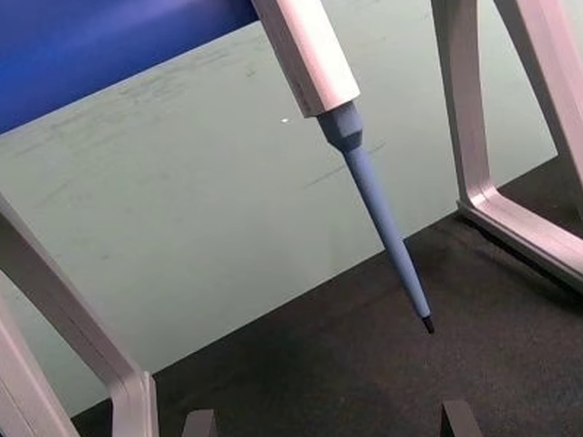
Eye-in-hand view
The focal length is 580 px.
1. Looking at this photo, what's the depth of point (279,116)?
69.8 cm from the camera.
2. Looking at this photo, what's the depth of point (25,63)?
23.9 cm from the camera.
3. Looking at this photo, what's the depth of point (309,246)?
76.2 cm from the camera.
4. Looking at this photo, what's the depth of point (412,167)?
77.9 cm from the camera.
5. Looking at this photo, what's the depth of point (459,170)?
41.6 cm from the camera.
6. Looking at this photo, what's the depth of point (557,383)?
27.9 cm from the camera.
